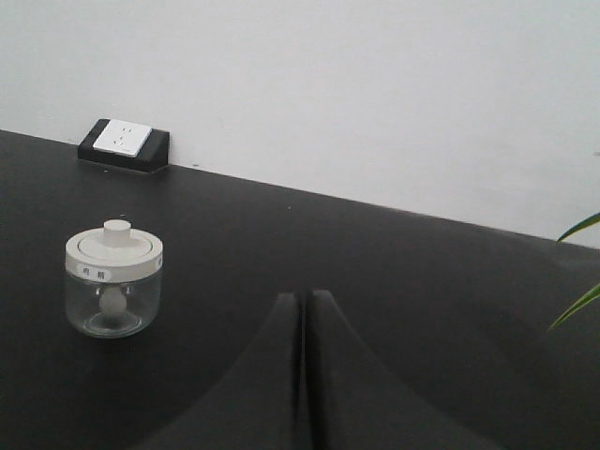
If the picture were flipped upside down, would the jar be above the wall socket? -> yes
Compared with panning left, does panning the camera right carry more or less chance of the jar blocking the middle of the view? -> less
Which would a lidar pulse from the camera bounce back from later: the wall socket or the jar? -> the wall socket
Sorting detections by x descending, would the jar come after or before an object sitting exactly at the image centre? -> after
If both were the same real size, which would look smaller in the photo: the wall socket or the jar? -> the wall socket
